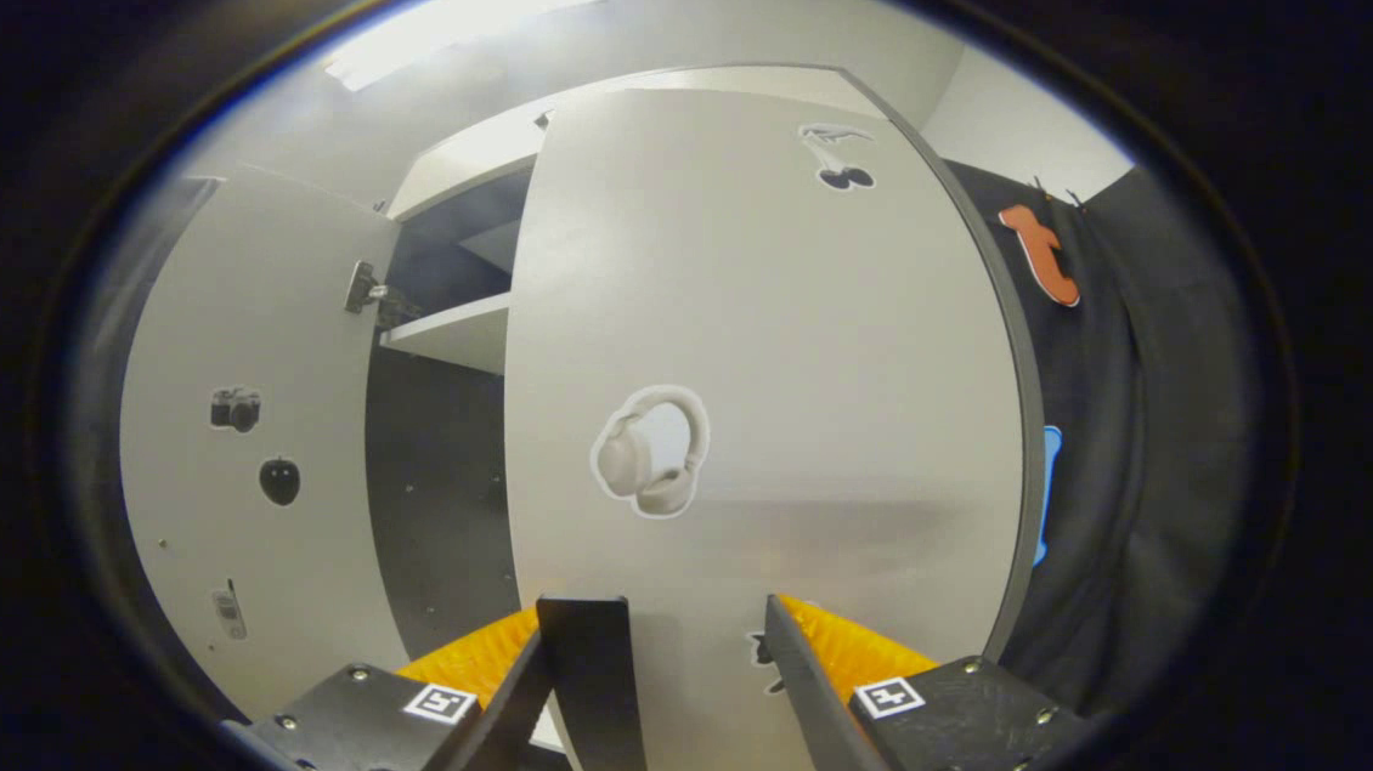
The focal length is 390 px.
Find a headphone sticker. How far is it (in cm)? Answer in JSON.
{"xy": [649, 485], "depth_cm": 15.2}
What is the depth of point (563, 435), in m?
0.16
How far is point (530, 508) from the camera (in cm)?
15.8
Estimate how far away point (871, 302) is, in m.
0.14
